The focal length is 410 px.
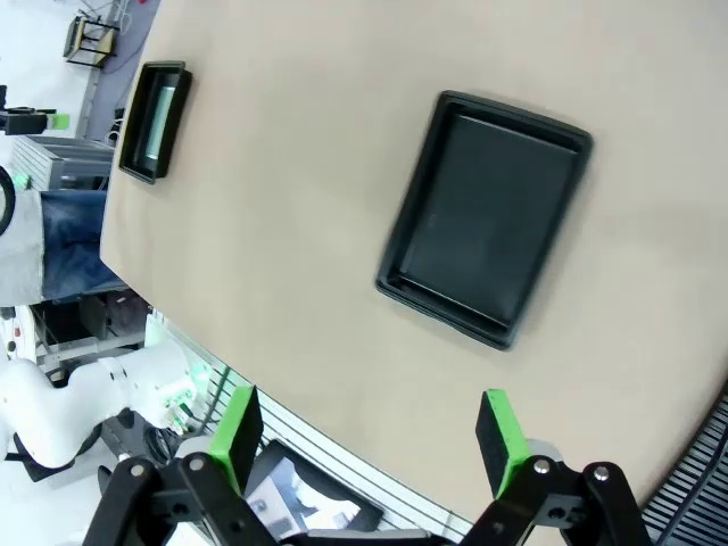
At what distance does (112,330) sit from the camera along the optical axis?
2.138m

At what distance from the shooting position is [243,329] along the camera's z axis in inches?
19.86

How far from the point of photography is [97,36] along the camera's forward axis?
2215 millimetres

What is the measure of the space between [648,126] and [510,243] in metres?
0.167

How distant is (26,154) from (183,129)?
66.95 inches

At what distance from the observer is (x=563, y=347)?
32.6 cm

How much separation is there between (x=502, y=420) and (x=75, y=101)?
138.70 inches

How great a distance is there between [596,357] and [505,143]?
0.670 ft

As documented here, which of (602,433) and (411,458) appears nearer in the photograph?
(602,433)

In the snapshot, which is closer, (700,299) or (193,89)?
(700,299)

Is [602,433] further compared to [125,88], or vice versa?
[125,88]

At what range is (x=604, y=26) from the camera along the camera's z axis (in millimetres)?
266

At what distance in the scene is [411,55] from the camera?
14.21 inches

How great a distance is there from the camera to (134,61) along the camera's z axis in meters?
2.076

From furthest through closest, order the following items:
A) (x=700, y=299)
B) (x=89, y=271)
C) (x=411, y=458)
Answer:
(x=89, y=271), (x=411, y=458), (x=700, y=299)

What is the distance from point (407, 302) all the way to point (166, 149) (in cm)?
43.0

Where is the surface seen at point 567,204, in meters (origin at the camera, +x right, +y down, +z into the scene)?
(0.162, -0.063, 0.293)

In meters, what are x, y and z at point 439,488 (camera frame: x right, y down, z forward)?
(0.081, 0.221, 0.395)

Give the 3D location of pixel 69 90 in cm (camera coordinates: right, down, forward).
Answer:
(-226.4, -148.2, 227.9)

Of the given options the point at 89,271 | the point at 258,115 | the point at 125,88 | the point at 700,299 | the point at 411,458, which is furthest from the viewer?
the point at 125,88

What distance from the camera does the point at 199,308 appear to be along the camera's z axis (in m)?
0.545

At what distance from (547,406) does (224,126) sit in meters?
0.503

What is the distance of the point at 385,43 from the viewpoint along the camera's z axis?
14.66 inches
